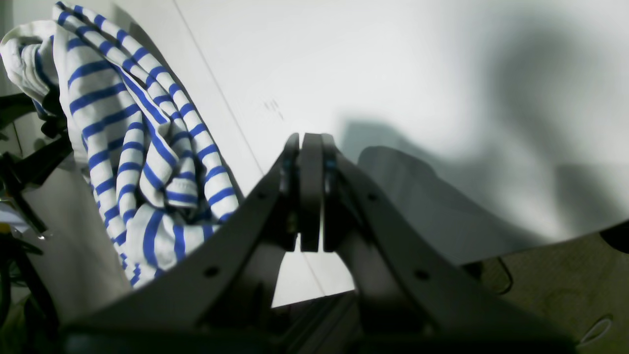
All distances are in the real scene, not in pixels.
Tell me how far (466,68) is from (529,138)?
37 mm

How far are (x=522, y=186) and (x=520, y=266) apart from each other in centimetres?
90.5

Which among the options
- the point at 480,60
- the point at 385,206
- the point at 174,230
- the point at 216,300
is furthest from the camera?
the point at 174,230

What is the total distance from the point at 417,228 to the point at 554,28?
0.312 feet

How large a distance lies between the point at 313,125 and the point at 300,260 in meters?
0.092

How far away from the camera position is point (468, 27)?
10.7 cm

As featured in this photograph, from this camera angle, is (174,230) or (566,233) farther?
(174,230)

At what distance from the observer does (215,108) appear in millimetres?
198

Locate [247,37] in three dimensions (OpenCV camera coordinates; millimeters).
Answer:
(-43, -87, 168)

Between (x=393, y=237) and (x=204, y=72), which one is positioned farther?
(x=204, y=72)

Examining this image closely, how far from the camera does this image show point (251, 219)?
7.2 cm

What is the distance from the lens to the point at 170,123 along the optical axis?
228 millimetres

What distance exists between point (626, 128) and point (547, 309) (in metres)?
0.986

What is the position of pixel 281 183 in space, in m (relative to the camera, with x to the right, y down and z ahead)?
(-0.011, 0.002, 0.086)

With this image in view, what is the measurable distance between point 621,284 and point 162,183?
1074 mm

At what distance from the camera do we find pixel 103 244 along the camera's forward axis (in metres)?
0.390

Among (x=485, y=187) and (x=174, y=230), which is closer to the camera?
(x=485, y=187)

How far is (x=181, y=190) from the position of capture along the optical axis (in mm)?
224

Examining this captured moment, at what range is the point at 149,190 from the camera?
228 millimetres

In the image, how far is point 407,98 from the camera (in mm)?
125

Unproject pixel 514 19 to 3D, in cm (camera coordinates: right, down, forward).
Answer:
(7.3, -5.8, 9.8)

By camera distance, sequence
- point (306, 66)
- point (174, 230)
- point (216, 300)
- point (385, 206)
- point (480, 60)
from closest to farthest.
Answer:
1. point (216, 300)
2. point (385, 206)
3. point (480, 60)
4. point (306, 66)
5. point (174, 230)

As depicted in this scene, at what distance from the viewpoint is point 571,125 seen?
0.096 m
